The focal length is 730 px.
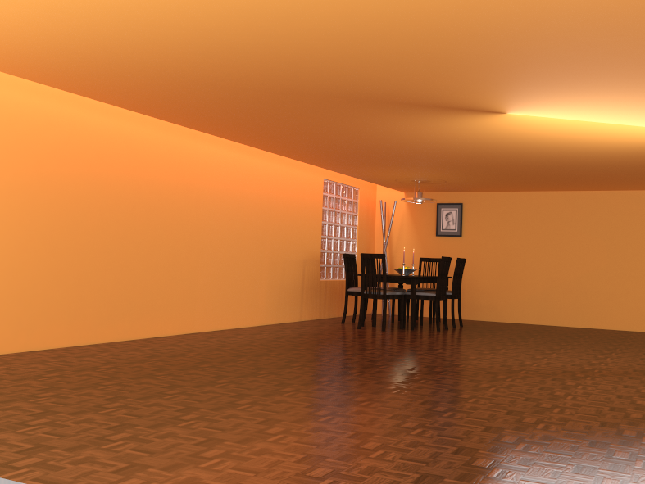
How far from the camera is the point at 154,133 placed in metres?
6.08

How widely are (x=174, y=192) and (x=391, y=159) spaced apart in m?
2.11

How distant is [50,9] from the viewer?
3.11 meters

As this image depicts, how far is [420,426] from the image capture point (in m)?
3.09

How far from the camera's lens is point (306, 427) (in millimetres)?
2997

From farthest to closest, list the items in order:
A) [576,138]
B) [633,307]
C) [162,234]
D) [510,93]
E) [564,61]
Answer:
[633,307] → [162,234] → [576,138] → [510,93] → [564,61]

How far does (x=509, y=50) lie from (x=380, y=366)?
2331 mm

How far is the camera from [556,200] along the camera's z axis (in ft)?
30.3

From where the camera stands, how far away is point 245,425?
2.99 metres

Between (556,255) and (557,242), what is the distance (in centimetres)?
17

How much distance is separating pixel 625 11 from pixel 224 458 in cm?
227

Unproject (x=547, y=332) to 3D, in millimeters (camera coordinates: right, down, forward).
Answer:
(2544, 1017, 8178)

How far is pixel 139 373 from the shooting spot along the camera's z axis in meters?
4.24

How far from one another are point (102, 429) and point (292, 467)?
86cm

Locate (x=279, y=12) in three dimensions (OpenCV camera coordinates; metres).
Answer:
(-0.18, -0.96, 3.03)

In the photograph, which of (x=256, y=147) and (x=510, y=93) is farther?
(x=256, y=147)

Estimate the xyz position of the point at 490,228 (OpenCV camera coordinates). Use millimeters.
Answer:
(2229, -174, 9595)

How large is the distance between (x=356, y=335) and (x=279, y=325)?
3.61ft

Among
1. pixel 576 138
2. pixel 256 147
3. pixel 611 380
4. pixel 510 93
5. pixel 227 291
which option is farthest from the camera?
pixel 227 291

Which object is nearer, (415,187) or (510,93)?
(510,93)

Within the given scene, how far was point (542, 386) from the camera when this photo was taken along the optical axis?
4.28 m

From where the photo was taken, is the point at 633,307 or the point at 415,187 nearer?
the point at 633,307

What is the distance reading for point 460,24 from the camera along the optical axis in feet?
10.1
